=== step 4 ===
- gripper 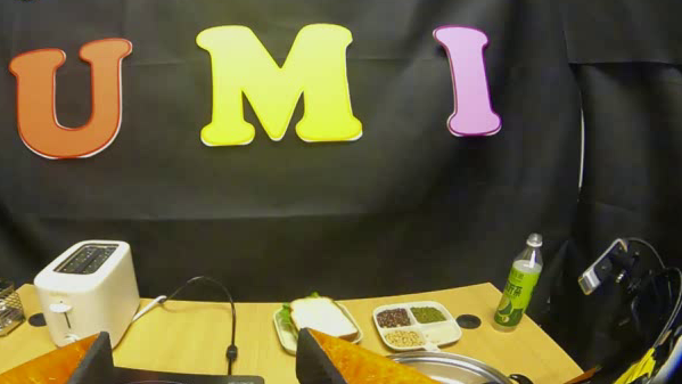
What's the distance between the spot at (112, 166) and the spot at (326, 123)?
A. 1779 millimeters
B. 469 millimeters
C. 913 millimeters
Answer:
B
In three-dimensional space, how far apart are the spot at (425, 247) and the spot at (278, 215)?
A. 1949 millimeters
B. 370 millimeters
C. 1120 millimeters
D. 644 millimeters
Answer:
B
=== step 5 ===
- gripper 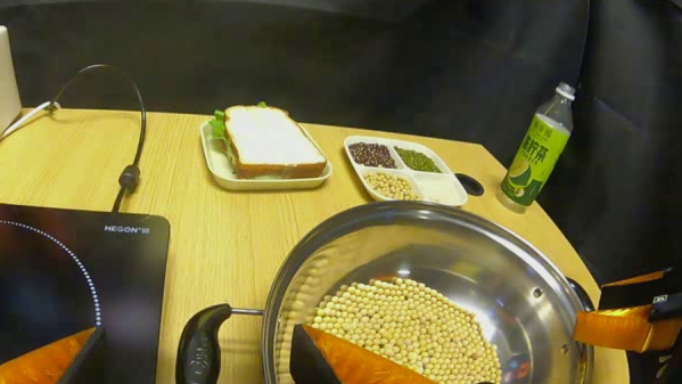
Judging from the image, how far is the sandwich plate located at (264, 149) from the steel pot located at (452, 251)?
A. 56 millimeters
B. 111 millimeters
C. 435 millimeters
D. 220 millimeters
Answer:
D
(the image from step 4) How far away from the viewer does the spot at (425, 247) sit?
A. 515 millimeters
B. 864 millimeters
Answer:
B
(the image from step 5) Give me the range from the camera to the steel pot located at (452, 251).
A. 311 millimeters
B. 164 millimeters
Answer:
A
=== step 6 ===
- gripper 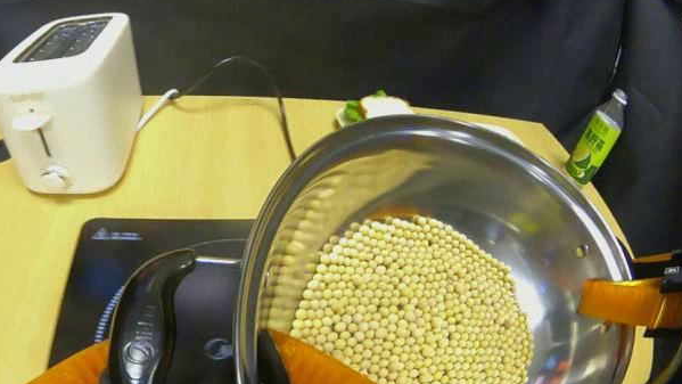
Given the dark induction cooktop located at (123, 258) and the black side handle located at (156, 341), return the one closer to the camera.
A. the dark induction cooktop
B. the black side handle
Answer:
B
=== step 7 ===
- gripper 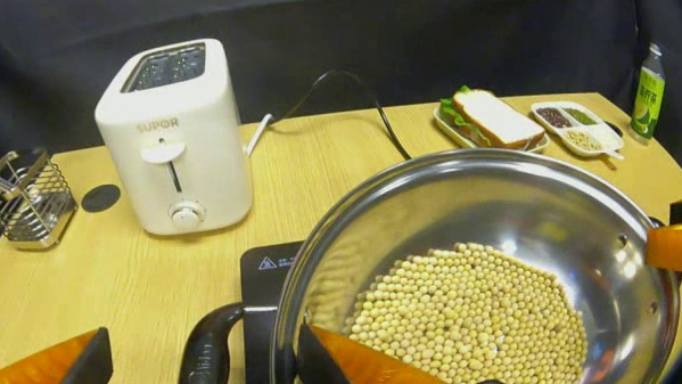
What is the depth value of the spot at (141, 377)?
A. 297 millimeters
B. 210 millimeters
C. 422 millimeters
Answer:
B
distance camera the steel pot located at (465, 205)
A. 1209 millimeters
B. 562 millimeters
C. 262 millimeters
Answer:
C
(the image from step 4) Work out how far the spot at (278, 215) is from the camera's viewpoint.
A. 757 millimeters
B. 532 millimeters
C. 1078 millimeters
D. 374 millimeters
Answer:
A
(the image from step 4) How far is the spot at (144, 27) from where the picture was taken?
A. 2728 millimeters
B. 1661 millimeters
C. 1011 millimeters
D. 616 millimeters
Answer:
D
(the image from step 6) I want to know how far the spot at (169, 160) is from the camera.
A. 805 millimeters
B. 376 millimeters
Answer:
B
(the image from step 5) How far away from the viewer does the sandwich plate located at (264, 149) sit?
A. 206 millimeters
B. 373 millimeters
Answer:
B
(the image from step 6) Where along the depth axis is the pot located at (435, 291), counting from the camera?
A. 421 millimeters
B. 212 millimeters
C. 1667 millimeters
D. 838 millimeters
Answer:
B
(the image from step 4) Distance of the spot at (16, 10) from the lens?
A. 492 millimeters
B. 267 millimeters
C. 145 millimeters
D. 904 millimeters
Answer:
A
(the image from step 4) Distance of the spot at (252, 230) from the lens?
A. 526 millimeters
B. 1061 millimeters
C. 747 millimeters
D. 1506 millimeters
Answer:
C
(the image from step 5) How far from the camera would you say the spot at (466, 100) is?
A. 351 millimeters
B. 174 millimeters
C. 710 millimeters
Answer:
C
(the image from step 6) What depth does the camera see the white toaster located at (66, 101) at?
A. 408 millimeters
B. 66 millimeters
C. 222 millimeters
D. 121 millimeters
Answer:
C
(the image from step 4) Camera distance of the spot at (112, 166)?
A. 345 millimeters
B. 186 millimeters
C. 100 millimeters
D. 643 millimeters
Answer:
D
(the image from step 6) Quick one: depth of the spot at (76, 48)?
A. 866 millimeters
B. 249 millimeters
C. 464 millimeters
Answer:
B
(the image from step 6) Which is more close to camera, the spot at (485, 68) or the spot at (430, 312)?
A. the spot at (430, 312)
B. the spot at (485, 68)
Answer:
A
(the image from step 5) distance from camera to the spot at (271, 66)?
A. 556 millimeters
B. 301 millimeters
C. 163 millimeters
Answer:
A
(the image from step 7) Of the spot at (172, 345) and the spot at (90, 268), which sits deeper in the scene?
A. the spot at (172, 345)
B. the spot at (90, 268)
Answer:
B
